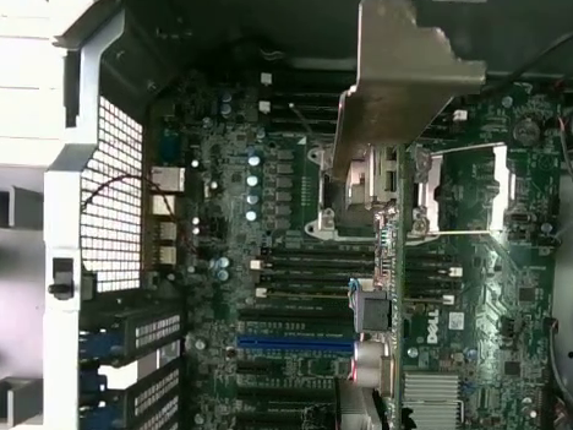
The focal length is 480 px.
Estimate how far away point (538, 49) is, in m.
0.320
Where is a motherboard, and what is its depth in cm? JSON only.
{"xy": [274, 250], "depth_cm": 36.9}
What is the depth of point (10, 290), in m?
0.388
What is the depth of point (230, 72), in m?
0.365
